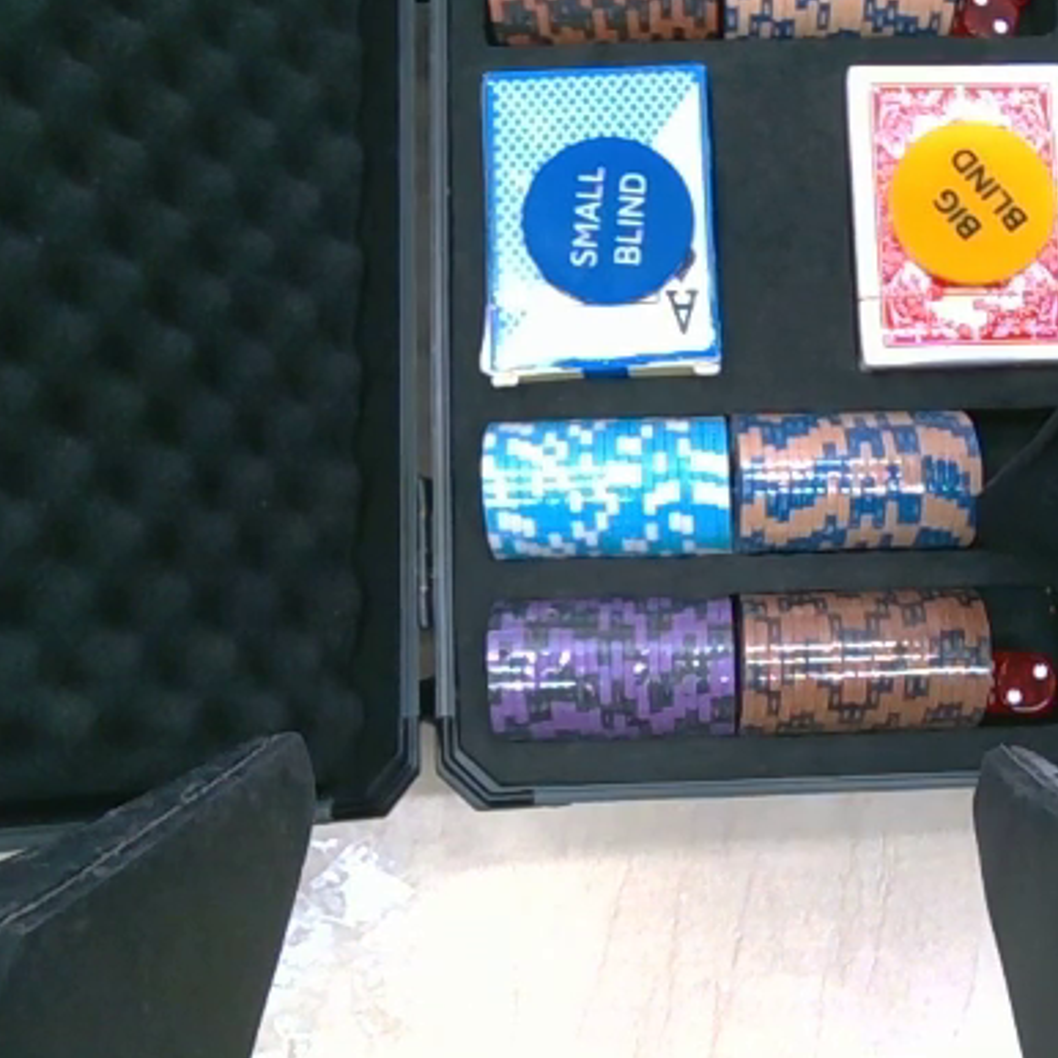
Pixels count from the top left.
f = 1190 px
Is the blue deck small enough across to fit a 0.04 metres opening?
No.
